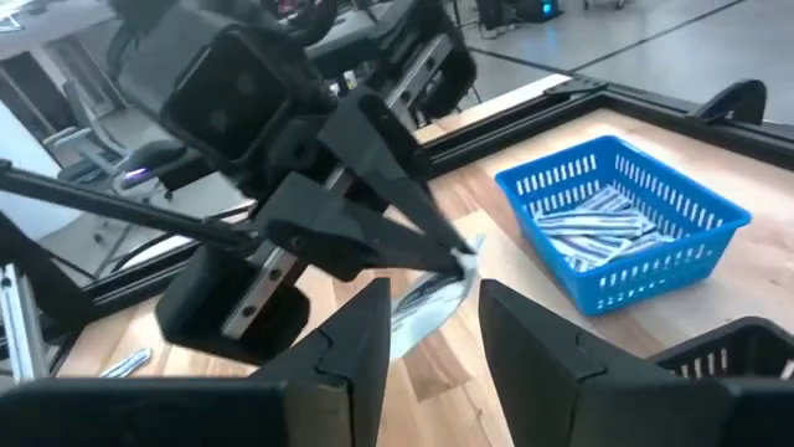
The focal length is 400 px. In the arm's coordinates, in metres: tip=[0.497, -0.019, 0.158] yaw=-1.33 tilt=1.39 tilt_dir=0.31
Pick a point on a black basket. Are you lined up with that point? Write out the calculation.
Black basket: pixel (746, 349)
Going straight down, the gripper lands: below the picture
Offset right in the picture: about 0.122 m
Offset up in the picture: about 0.049 m
Picture right, in the arm's axes = (cos(yaw), sin(yaw)) = (cos(-1.33), sin(-1.33)) = (0.238, -0.971)
Picture up, in the arm's axes = (-sin(yaw), cos(yaw)) = (0.971, 0.238)
Move = offset right * picture right + offset up * picture up = 0.122 * (0.238, -0.971) + 0.049 * (0.971, 0.238) = (0.077, -0.107) m
New position = tip + move = (0.497, -0.019) + (0.077, -0.107) = (0.574, -0.126) m
Distance to move = sqrt(0.077^2 + (-0.107)^2) = 0.132 m
Lined up (within 0.02 m)? 0.132 >= 0.02, so no
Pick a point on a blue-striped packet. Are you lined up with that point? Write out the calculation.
Blue-striped packet: pixel (575, 222)
Going straight down, the gripper lands: below the picture
Offset right in the picture: about 0.101 m
Offset up in the picture: about 0.221 m
Picture right, in the arm's axes = (cos(yaw), sin(yaw)) = (cos(-1.33), sin(-1.33)) = (0.238, -0.971)
Picture up, in the arm's axes = (-sin(yaw), cos(yaw)) = (0.971, 0.238)
Move = offset right * picture right + offset up * picture up = 0.101 * (0.238, -0.971) + 0.221 * (0.971, 0.238) = (0.239, -0.045) m
New position = tip + move = (0.497, -0.019) + (0.239, -0.045) = (0.736, -0.064) m
Distance to move = sqrt(0.239^2 + (-0.045)^2) = 0.243 m
Lined up (within 0.02 m)? 0.243 >= 0.02, so no
